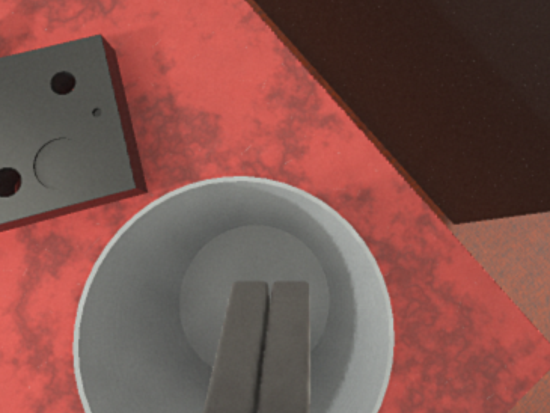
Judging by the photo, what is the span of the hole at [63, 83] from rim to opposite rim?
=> 0.026m
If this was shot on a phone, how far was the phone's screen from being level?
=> 6 degrees
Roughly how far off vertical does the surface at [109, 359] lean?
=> 3 degrees
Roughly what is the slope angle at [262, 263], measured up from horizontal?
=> 0 degrees
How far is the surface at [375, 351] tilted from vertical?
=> 2 degrees
